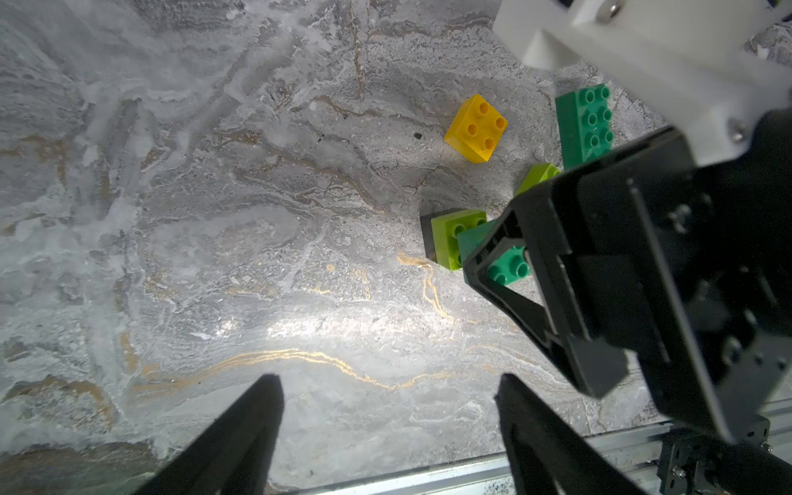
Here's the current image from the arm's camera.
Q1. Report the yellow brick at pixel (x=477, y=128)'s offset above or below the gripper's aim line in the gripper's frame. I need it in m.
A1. up 0.06 m

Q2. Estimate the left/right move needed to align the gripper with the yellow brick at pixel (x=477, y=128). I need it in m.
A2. right 0.06 m

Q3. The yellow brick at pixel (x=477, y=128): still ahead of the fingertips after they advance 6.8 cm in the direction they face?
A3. yes

